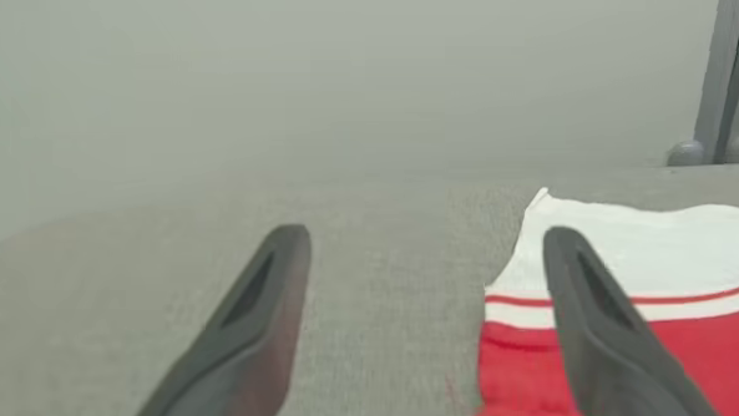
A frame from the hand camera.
Operator: How far is the surface at (426, 274) to the surface at (31, 272) (mm)?
Robot: 244 mm
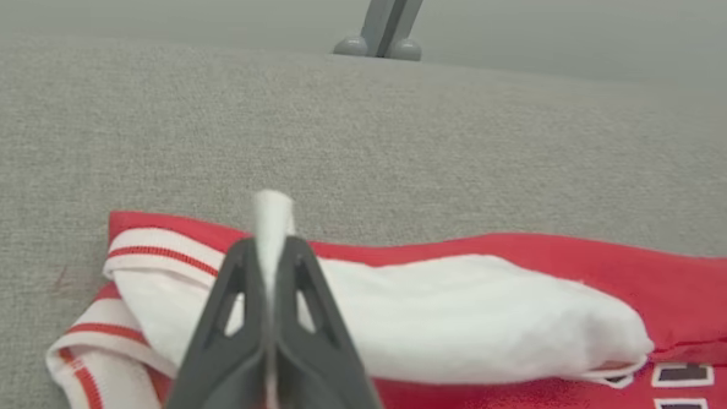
Operator: How far is the surface at (69, 236) to the surface at (618, 191) (mm)?
Robot: 257 mm
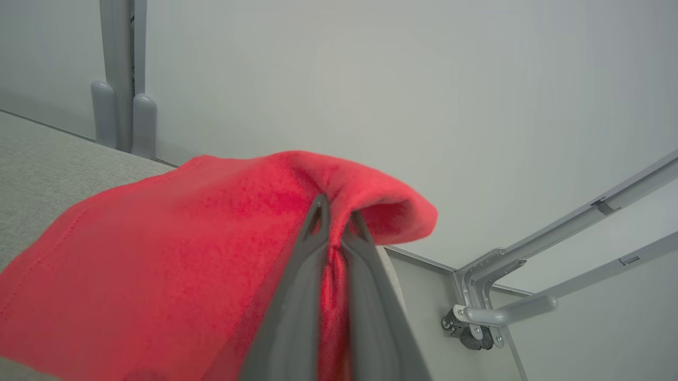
Operator: How far is the surface at (476, 46) to the surface at (285, 161) (mm)?
Robot: 438 mm
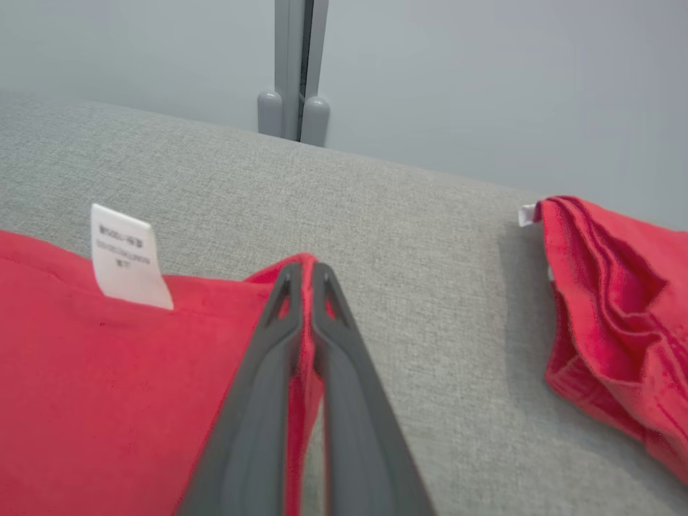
Operator: How far is the crumpled red cloth at pixel (656, 314) to the surface at (34, 117) (mm)?
Robot: 368 mm
